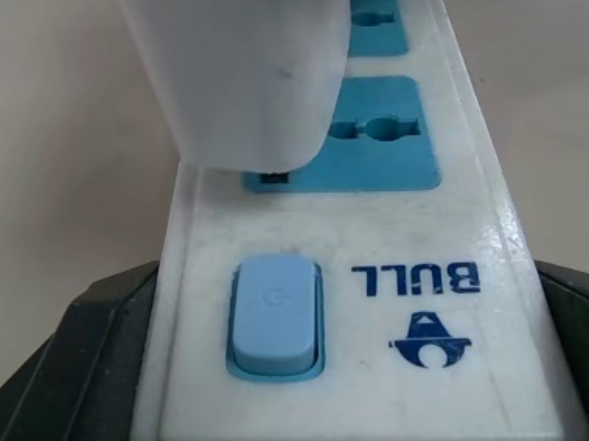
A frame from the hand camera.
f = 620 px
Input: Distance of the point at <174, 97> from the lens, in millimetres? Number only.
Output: 81
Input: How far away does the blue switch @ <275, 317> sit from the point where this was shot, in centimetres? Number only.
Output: 8.1
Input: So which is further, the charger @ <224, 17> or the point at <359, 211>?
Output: point at <359, 211>
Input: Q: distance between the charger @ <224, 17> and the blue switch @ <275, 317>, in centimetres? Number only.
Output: 3.8
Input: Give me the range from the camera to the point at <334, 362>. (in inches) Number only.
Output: 3.2
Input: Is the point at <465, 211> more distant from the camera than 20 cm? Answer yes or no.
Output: No
